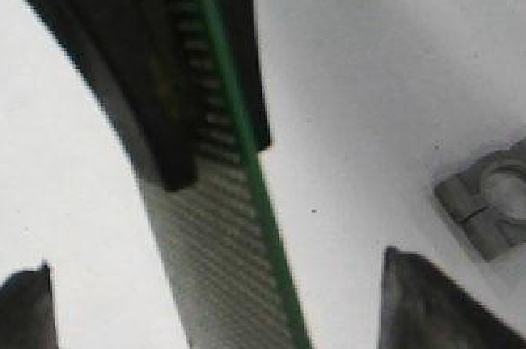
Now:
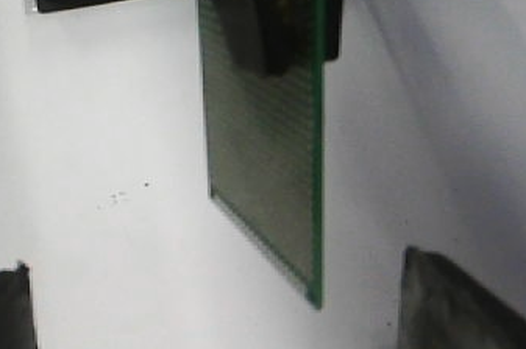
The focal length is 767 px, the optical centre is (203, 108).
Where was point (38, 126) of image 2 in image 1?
[43, 55]
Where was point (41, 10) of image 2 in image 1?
out of view
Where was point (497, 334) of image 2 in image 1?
on the gripper
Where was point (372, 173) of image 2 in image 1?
[380, 15]
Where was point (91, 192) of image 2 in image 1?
hidden
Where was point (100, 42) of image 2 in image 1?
out of view
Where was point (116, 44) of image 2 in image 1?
out of view
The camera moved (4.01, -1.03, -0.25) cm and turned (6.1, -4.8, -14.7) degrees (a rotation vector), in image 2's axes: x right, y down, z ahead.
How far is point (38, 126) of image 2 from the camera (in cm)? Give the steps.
Same point in image 1: (43, 55)
Lens distortion: small
Without the rotation = (43, 55) rotated by (-6.1, 4.8, 14.7) degrees = (117, 106)
Disparity in x = 117 - 38 = 79 px
Pixels from centre = 117 - 203 = -86 px
Depth = (focal length * move right - pixels from centre * move ahead) / disparity = (767 * 4.01 - (-86) * (-0.25)) / 79 = (3075.67 - 21.5) / 79 = 3054.17 / 79 = 38.7 cm
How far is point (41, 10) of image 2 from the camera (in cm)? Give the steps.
Same point in image 1: out of view, so can't triangulate
Depth by eye ≈ 42.2 cm
